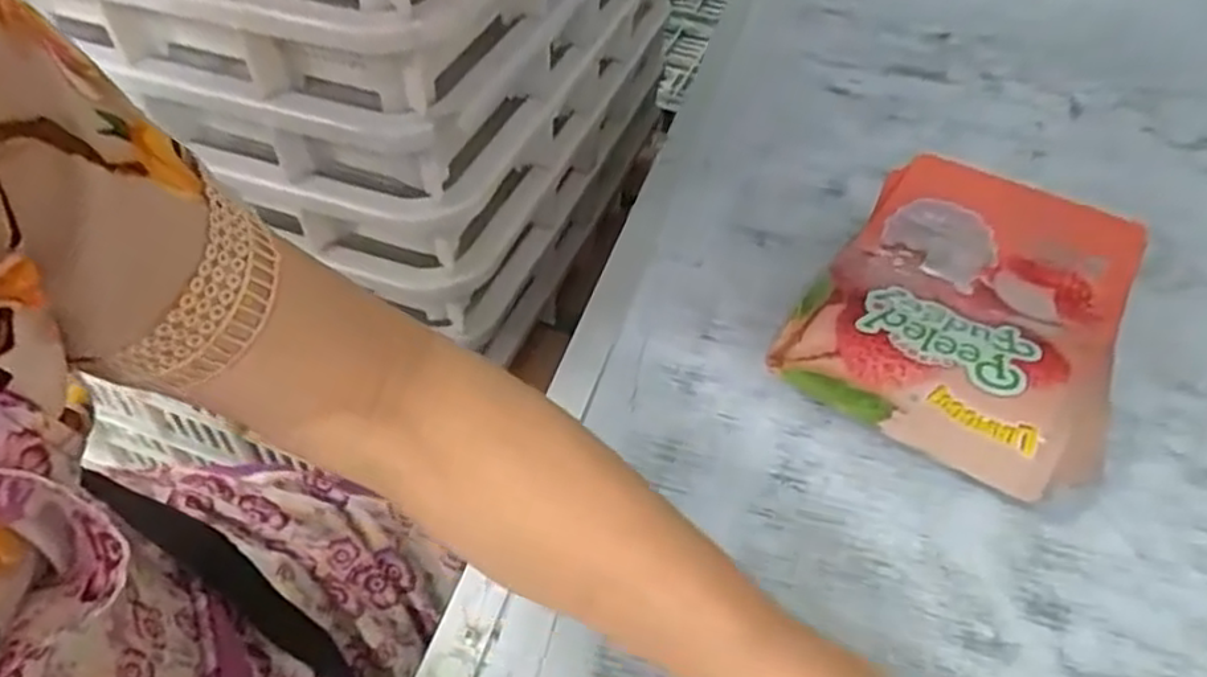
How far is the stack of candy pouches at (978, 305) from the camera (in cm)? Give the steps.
Edges: (791, 312), (1100, 463)
Physical span ≈ 21.4 cm
Span in the image = √((1100 - 791)² + (463 - 312)²) = 344 px
Focal length ≈ 820 px
Depth = focal length · physical span / span in the image = 820 · 21.4 / 344 = 51.0 cm
